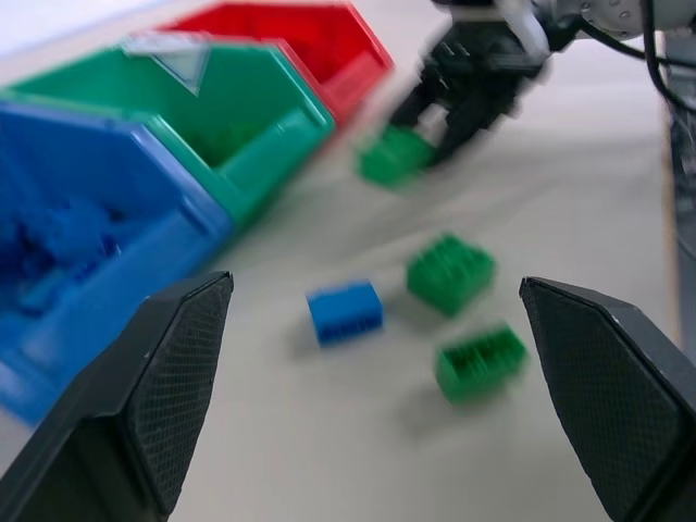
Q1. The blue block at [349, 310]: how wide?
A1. I'd say 3.2 centimeters.

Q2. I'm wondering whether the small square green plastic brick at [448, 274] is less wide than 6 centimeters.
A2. Yes.

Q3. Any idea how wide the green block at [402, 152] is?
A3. About 4.3 centimeters, judging by the image.

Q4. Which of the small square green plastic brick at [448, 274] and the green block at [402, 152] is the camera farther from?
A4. The green block is the more distant one.

